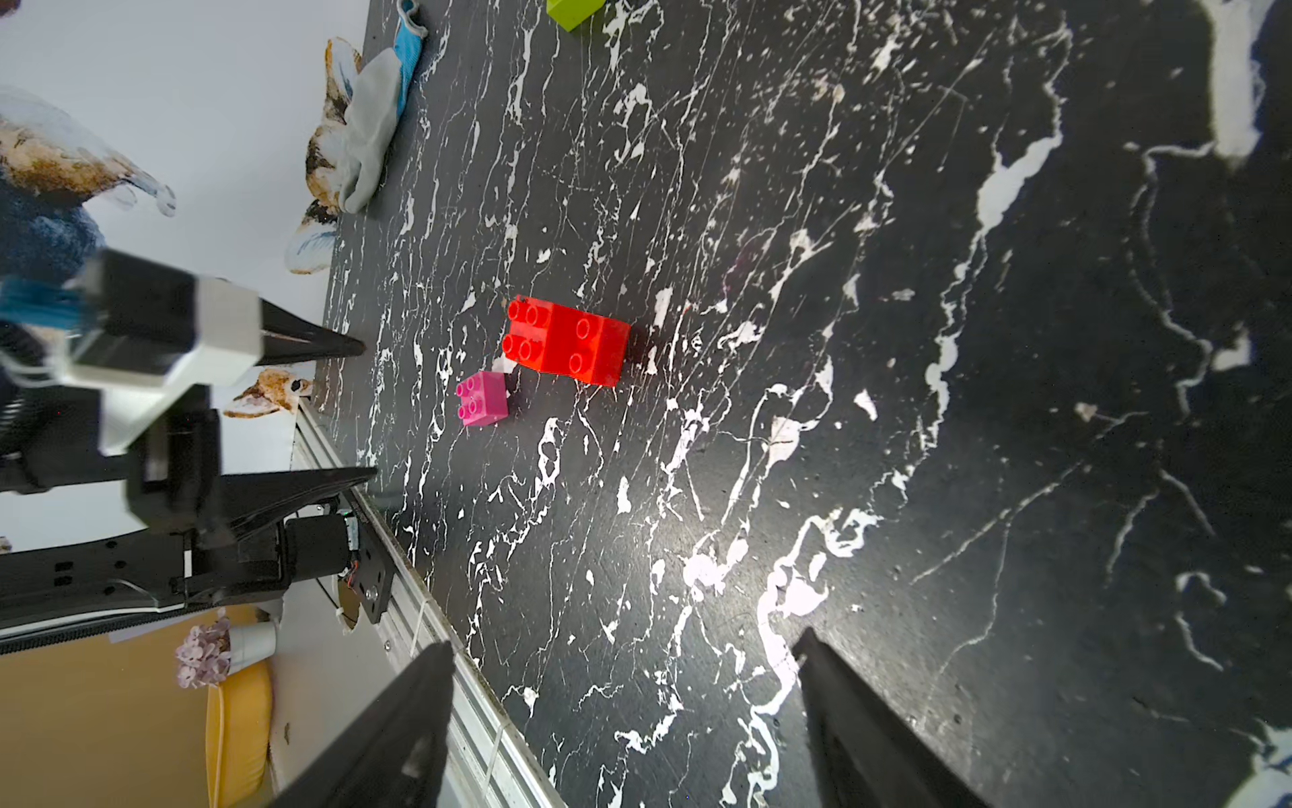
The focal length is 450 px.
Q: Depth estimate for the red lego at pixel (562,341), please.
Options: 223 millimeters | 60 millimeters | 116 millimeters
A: 223 millimeters
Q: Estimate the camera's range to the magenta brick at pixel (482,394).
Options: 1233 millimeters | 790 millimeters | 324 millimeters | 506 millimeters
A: 324 millimeters
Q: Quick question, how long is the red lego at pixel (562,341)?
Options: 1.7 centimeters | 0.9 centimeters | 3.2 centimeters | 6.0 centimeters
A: 6.0 centimeters
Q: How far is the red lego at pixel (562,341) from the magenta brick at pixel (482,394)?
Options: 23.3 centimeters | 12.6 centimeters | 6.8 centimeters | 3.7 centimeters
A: 12.6 centimeters
